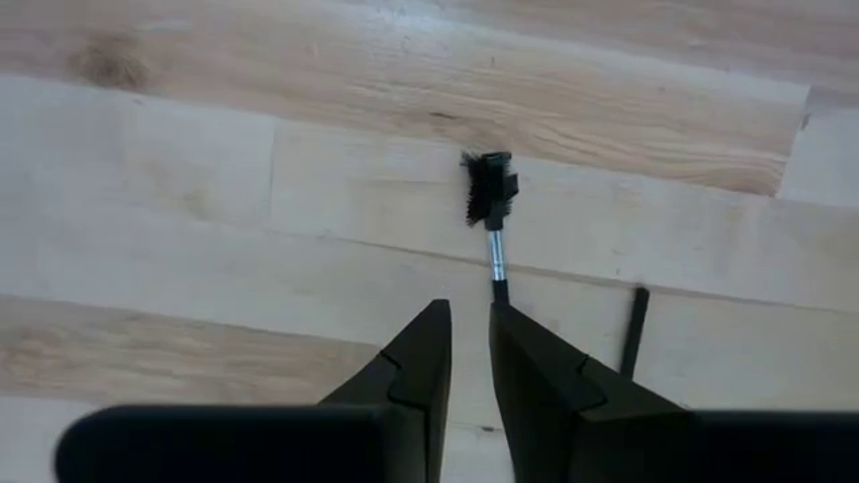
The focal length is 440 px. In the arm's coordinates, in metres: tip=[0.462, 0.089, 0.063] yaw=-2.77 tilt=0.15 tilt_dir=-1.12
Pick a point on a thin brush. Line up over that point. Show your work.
Thin brush: at (493, 188)
Where the gripper would land: (458, 254)
Error right in the image ≈ 0.013 m
Error up in the image ≈ 0.027 m
Image right, in the arm's axes = (cos(yaw), sin(yaw)) = (cos(-2.77), sin(-2.77)) = (-0.932, -0.363)
Image up, in the arm's axes = (-sin(yaw), cos(yaw)) = (0.363, -0.932)
Move = error right * image right + error up * image up = 0.013 * (-0.932, -0.363) + 0.027 * (0.363, -0.932) = (-0.002, -0.030) m
Target = tip + move = (0.462, 0.089) + (-0.002, -0.030) = (0.460, 0.059) m
Length of the move = sqrt((-0.002)^2 + (-0.030)^2) = 0.030 m
Lined up before the move (within 0.02 m)? 0.030 >= 0.02, so no
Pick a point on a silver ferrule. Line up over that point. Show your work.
Silver ferrule: at (497, 246)
Where the gripper would land: (458, 254)
Error right in the image ≈ 0.015 m
Error up in the image ≈ 0.004 m
Image right, in the arm's axes = (cos(yaw), sin(yaw)) = (cos(-2.77), sin(-2.77)) = (-0.932, -0.363)
Image up, in the arm's axes = (-sin(yaw), cos(yaw)) = (0.363, -0.932)
Move = error right * image right + error up * image up = 0.015 * (-0.932, -0.363) + 0.004 * (0.363, -0.932) = (-0.013, -0.009) m
Target = tip + move = (0.462, 0.089) + (-0.013, -0.009) = (0.449, 0.080) m
Length of the move = sqrt((-0.013)^2 + (-0.009)^2) = 0.016 m
Lined up before the move (within 0.02 m)? 0.016 < 0.02, so yes
